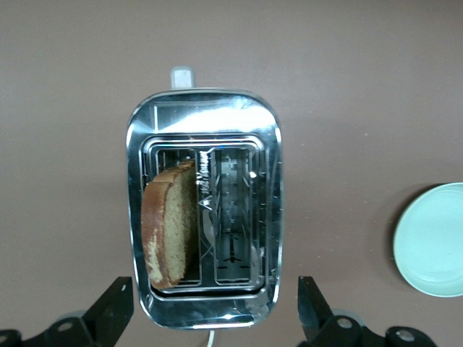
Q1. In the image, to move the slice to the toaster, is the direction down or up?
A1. up

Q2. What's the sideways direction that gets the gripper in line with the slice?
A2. left

